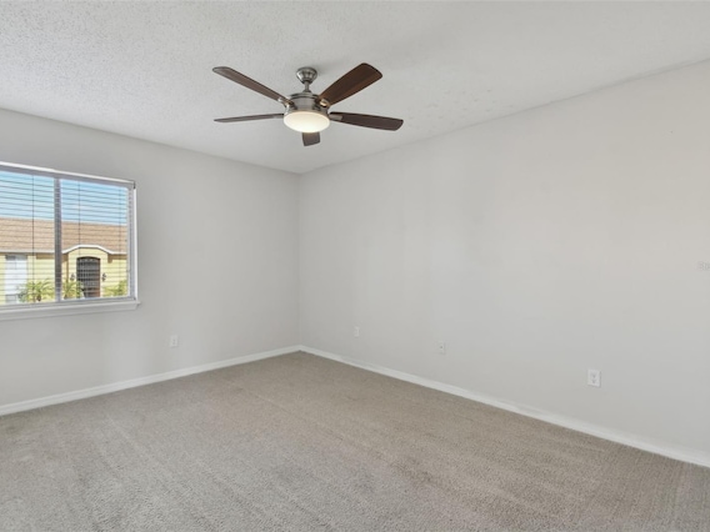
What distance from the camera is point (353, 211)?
14.3 feet

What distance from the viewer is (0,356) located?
283 cm

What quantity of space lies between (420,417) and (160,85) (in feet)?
10.1

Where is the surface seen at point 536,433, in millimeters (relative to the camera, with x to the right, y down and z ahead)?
(1292, 1199, 2678)

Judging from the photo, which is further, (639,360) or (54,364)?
(54,364)

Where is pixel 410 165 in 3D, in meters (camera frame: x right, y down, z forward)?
(0.56, -1.03, 3.79)

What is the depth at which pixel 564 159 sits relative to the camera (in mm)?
2831

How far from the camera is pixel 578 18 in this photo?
74.4 inches

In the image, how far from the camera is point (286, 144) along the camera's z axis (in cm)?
372

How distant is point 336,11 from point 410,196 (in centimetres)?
219

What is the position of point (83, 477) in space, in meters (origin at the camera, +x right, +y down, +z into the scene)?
(-1.55, 1.20, 2.04)

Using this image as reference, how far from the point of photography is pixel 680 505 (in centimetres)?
192

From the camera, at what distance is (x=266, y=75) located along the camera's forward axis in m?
2.36

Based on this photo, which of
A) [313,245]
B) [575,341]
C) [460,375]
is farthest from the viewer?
[313,245]

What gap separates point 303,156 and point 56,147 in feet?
7.43

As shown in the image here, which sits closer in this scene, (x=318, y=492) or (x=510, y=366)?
(x=318, y=492)

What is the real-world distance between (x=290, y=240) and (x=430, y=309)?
7.26 ft

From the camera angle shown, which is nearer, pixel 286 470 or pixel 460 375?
pixel 286 470

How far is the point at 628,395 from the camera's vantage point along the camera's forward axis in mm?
2567

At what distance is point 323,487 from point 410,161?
298 centimetres

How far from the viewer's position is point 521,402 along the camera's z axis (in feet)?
10.0

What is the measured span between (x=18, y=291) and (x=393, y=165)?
3584 mm

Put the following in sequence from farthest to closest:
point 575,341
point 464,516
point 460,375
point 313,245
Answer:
point 313,245 → point 460,375 → point 575,341 → point 464,516
